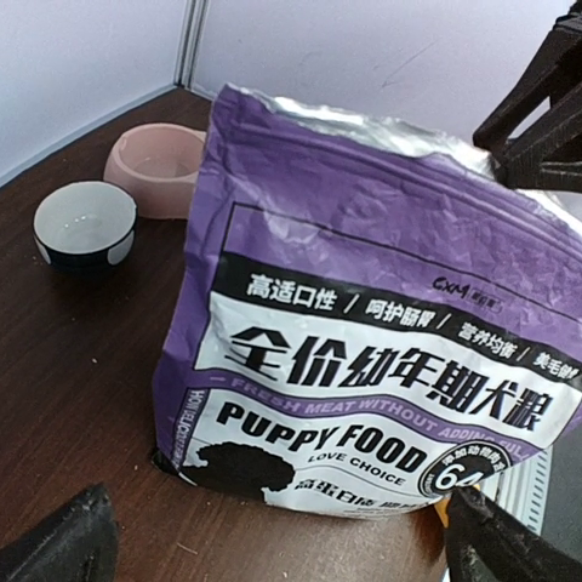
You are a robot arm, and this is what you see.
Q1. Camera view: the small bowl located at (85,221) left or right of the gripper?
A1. I'm going with left.

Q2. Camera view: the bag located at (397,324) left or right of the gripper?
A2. I'm going with right.

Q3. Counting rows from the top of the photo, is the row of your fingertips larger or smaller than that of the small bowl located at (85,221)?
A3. The row number is larger for the fingertips.

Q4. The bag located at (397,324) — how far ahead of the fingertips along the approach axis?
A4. Close to 90 mm.

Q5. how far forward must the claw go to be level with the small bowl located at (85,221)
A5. 370 mm forward.

